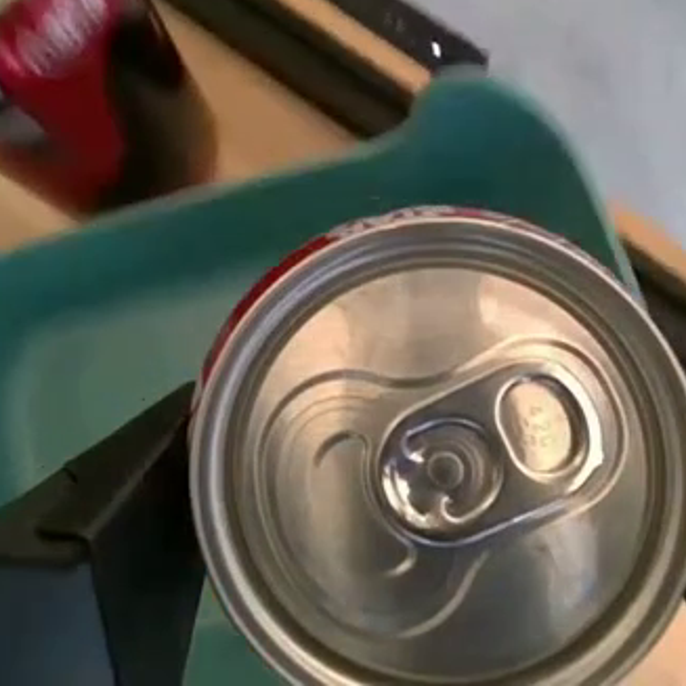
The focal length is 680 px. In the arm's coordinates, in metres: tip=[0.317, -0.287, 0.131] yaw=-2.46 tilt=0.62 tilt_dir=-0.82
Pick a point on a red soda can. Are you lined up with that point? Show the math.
Red soda can: at (441, 454)
Where the gripper would land if lowered straight down: (444, 425)
Offset right in the image ~ -0.001 m
Offset up in the image ~ -0.007 m
Image right, in the arm's axes = (cos(yaw), sin(yaw)) = (cos(-2.46), sin(-2.46)) = (-0.777, -0.630)
Image up, in the arm's axes = (-sin(yaw), cos(yaw)) = (0.630, -0.777)
Move = offset right * image right + offset up * image up = -0.001 * (-0.777, -0.630) + (-0.007) * (0.630, -0.777) = (-0.004, 0.006) m
Target = tip + move = (0.317, -0.287) + (-0.004, 0.006) = (0.313, -0.281) m
Distance to move = sqrt((-0.004)**2 + 0.006**2) = 0.007 m
Lined up (within 0.02 m)? 0.007 < 0.02, so yes
